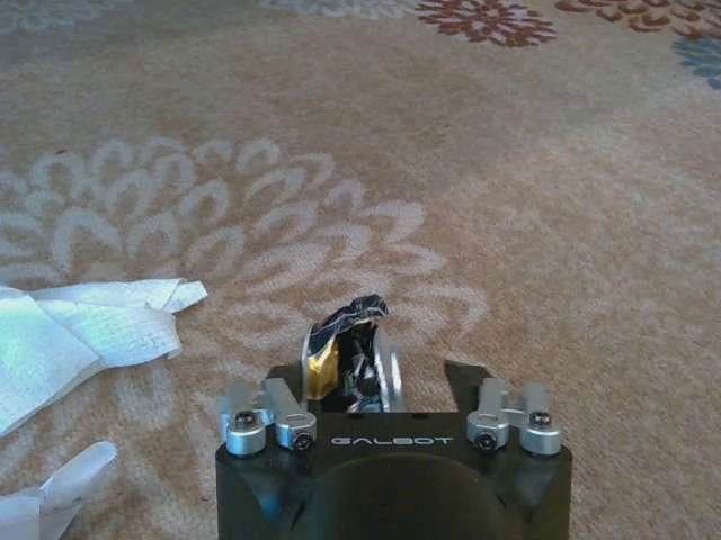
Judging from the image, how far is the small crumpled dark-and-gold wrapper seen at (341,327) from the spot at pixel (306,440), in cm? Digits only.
8.5
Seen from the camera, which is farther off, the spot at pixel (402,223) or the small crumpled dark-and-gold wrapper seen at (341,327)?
spot at pixel (402,223)
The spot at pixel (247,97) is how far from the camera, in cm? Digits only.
46.4
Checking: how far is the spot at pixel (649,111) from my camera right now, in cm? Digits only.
49.9
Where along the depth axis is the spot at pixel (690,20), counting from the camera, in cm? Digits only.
72.5
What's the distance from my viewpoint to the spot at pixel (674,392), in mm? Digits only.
260
